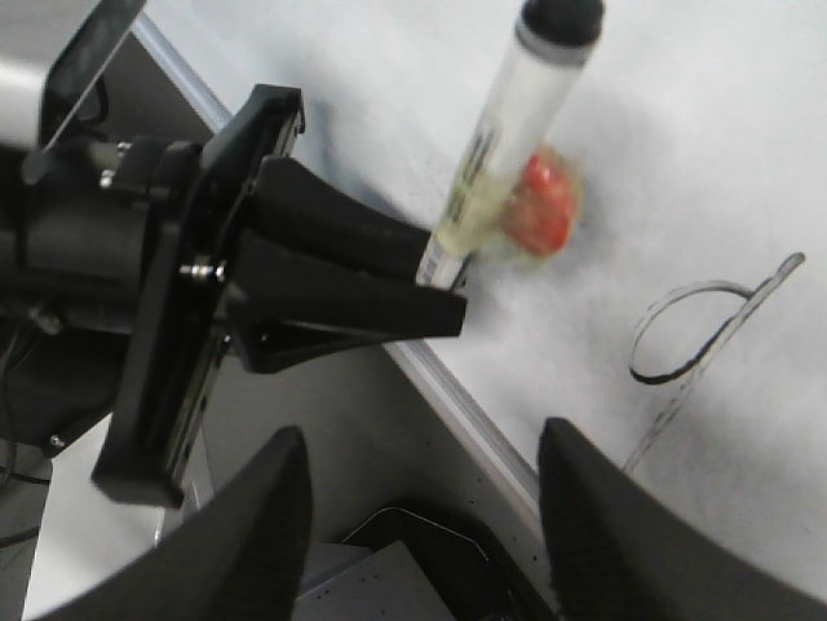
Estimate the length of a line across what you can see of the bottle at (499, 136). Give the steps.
Real size: about 1.5 cm
Edges: (476, 126), (536, 153)
Apparent size = sqrt((536 - 476)^2 + (153 - 126)^2) = 66 px
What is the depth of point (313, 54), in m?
0.296
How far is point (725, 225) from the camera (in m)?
0.174
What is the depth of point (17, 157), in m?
0.179
